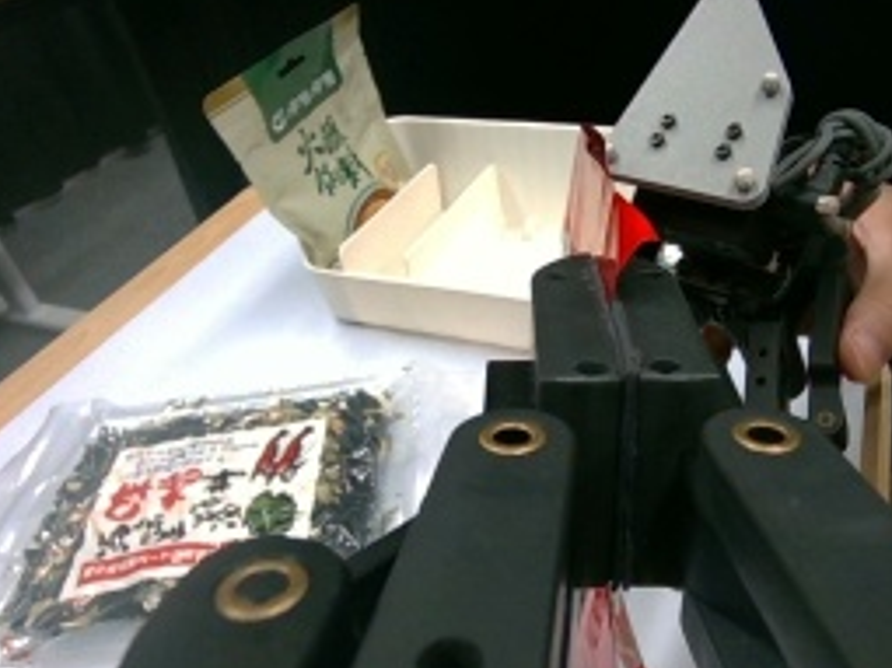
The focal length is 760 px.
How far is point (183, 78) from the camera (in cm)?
141.2
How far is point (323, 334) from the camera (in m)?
0.52
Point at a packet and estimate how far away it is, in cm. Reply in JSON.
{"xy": [295, 117], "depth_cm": 47.3}
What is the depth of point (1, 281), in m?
1.69
